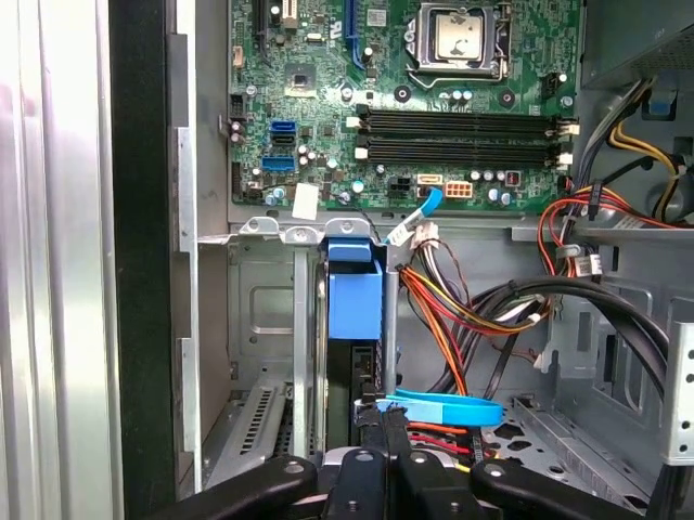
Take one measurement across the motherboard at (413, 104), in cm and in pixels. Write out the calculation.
True span ≈ 24.4 cm
Endpoints: (229, 101), (573, 107)
Span in the image = √((573 − 229)² + (107 − 101)²) = 344 px
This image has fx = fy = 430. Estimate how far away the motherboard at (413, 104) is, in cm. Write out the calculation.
Distance = focal length × true span / span in the image = 430 × 24.4 / 344 = 30.5 cm
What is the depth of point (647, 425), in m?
0.234
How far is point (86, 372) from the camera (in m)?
0.329
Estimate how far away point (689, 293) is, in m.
0.208
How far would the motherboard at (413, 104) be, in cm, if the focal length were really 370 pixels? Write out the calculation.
Distance = focal length × true span / span in the image = 370 × 24.4 / 344 = 26.2 cm
